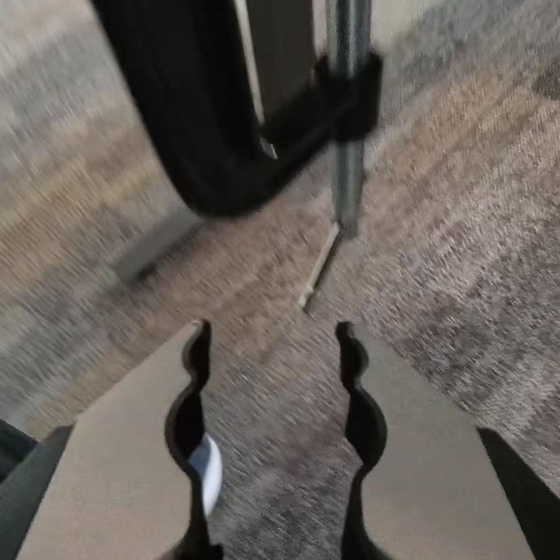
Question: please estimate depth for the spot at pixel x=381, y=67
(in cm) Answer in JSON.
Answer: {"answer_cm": 16.4}

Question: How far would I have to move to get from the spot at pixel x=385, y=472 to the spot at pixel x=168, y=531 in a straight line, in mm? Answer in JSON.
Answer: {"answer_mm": 39}

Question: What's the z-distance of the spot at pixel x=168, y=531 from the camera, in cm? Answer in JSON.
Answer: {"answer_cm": 6.6}

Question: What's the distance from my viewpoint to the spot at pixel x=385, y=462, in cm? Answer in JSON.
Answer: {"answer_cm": 8.1}

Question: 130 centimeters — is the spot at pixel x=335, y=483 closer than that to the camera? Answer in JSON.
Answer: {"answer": true}

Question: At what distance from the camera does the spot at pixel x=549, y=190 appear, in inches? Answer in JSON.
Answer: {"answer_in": 36.1}

